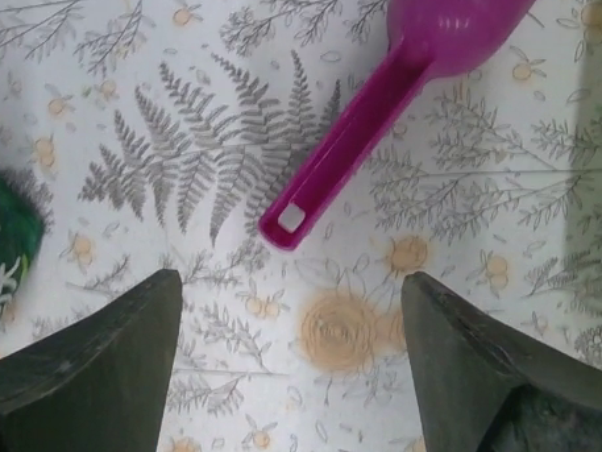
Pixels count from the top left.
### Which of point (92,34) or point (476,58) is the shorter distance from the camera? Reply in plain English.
Point (476,58) is closest.

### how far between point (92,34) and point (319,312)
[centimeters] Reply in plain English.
That's roughly 19.7 centimeters.

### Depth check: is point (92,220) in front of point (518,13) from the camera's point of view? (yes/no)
No.

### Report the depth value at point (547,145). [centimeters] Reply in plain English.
I'd say 28.2 centimeters.

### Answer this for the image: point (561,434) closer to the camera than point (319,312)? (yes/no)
Yes.

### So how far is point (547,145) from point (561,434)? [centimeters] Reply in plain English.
Just about 24.8 centimeters.

